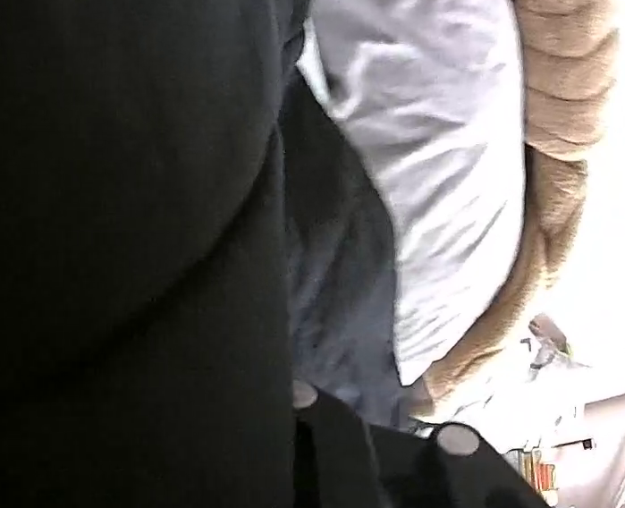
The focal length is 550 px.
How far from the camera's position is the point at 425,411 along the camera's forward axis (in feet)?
2.273

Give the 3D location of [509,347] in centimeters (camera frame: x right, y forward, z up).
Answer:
(24.7, 64.6, -11.9)

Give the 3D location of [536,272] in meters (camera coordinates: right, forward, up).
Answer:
(0.280, 0.643, -0.031)

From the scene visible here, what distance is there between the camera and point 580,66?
554mm

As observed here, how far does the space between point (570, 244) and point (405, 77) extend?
33.0 centimetres

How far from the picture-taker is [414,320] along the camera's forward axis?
22.22 inches

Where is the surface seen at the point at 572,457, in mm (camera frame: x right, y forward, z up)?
(923, 1643, -699)

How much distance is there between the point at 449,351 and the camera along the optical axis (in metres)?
0.636

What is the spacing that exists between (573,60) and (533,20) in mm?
65

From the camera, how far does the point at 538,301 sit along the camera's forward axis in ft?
2.139

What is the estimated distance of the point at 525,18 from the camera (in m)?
0.547

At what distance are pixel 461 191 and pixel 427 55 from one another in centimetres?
13.1

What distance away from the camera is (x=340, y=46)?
47.2cm

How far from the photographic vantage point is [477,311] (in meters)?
0.606

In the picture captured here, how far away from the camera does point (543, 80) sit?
572 millimetres
